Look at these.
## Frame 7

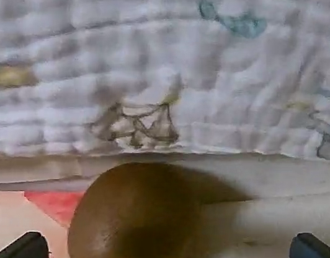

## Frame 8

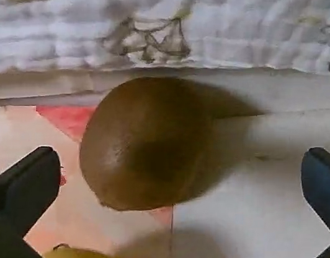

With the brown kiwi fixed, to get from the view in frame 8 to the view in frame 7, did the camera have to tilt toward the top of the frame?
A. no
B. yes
B. yes
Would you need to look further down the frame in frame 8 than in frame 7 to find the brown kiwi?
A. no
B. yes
A. no
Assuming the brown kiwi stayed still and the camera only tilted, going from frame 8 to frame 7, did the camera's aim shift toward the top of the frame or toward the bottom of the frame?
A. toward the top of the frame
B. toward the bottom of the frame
A. toward the top of the frame
